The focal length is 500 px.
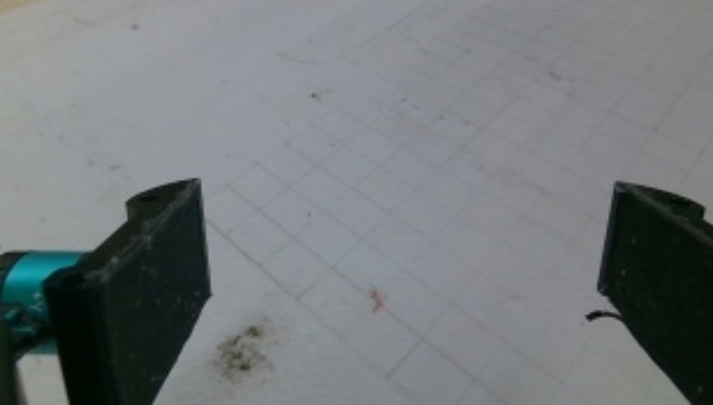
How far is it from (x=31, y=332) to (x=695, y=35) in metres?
0.400

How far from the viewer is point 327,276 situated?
0.688ft

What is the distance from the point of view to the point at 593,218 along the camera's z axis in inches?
9.03

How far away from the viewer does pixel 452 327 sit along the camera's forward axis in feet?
0.639

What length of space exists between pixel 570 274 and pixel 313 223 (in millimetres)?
112

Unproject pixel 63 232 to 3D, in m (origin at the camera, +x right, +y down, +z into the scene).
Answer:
(-0.132, 0.013, 0.225)

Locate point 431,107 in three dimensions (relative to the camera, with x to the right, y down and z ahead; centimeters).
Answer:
(4.2, -5.4, 28.2)

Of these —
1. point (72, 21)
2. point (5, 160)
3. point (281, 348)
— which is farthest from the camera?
point (72, 21)

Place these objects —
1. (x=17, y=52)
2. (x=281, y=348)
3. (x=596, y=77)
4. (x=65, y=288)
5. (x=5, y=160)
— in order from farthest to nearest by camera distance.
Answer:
(x=17, y=52) > (x=596, y=77) > (x=5, y=160) > (x=281, y=348) > (x=65, y=288)

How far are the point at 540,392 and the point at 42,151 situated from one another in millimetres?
261

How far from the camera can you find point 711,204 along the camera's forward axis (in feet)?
0.771

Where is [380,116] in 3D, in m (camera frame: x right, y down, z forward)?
(0.013, -0.048, 0.276)

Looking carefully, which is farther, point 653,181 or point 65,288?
point 653,181

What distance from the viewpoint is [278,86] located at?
29.5 centimetres

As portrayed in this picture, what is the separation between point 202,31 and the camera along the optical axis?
0.337 m

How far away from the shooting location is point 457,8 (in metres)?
0.355

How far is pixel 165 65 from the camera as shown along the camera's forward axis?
310 millimetres

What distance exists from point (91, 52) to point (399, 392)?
28.8cm

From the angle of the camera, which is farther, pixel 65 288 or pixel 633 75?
pixel 633 75

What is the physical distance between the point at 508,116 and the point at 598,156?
0.166 ft

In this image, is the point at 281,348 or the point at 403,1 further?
the point at 403,1

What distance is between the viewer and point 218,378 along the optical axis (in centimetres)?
18.2

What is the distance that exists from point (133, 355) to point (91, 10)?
36.6 cm
